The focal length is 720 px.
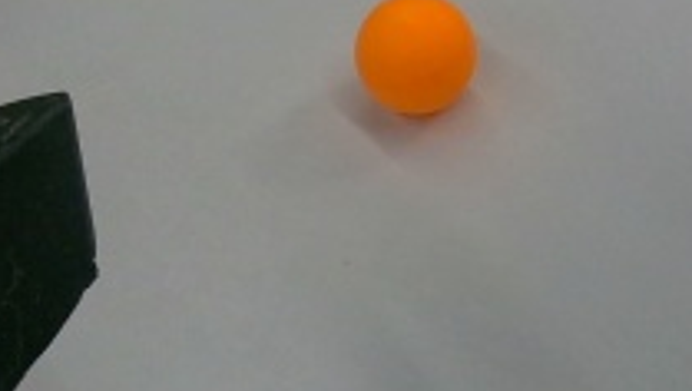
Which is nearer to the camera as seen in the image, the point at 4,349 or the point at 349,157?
the point at 4,349

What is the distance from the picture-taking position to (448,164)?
9.23 inches

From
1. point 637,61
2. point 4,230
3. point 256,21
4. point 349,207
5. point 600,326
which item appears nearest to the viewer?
point 4,230

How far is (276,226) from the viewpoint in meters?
0.228

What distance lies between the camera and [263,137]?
24.9 cm

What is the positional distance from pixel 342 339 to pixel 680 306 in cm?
9.5

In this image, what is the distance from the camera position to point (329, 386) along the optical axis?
0.649 feet

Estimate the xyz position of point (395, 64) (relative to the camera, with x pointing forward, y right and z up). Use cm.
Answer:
(22.3, 1.6, 4.1)

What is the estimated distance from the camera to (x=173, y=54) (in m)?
0.277

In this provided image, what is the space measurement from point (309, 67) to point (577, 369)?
5.53 inches

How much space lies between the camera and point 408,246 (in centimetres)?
21.9

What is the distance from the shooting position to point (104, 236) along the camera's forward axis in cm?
23.2

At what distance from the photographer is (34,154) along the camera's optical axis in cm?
7.7

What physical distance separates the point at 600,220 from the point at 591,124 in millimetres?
38

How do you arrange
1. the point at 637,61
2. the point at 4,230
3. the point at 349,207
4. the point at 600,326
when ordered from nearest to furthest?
1. the point at 4,230
2. the point at 600,326
3. the point at 349,207
4. the point at 637,61

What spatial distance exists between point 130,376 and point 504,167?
0.127 metres

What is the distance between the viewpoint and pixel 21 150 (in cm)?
7.5

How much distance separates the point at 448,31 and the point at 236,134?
8.1 centimetres

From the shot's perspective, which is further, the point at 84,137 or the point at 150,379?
the point at 84,137

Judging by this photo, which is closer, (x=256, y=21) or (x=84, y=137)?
(x=84, y=137)

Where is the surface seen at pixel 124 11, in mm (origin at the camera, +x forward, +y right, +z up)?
(294, -90, 75)

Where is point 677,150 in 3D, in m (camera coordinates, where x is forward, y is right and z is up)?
(0.228, 0.108, 0.015)
